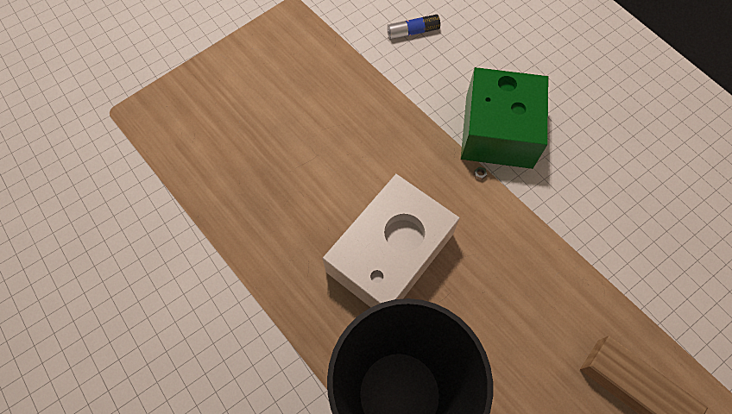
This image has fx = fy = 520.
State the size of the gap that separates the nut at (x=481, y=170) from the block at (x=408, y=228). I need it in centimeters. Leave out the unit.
5.4

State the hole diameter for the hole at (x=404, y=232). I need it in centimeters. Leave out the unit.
3.0

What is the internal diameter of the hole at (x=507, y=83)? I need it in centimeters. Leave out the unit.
1.6

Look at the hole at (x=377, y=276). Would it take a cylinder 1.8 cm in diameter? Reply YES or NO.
NO

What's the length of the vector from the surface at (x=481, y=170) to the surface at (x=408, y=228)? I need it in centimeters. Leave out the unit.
9.2

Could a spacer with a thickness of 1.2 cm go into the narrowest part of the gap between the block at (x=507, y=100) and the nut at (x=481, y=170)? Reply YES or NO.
NO

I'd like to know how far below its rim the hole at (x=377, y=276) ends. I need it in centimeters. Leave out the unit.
0.6

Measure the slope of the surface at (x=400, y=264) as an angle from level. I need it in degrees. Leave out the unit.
0

